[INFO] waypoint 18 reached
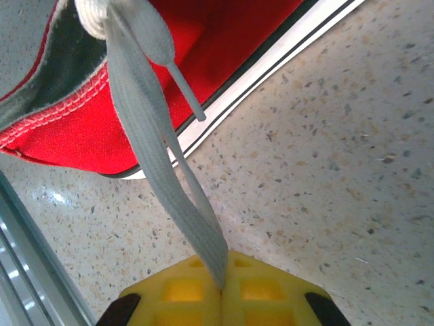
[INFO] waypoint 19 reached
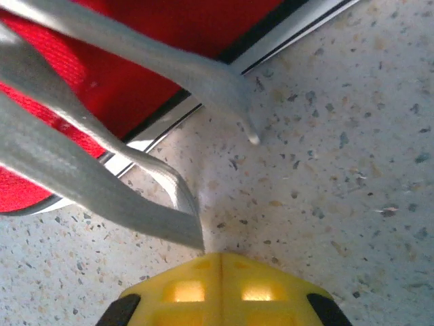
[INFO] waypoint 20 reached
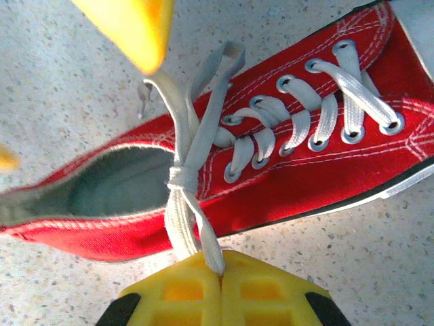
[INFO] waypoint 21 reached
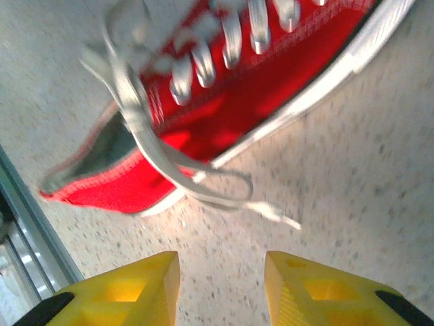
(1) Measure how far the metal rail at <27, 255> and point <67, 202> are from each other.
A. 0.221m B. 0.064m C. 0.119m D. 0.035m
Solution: A. 0.221m
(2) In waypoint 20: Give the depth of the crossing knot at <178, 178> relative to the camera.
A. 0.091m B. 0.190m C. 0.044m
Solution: A. 0.091m
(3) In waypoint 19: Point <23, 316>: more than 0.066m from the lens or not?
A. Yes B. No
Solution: A. Yes
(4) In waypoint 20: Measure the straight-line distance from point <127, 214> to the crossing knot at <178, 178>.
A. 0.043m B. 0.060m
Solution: A. 0.043m
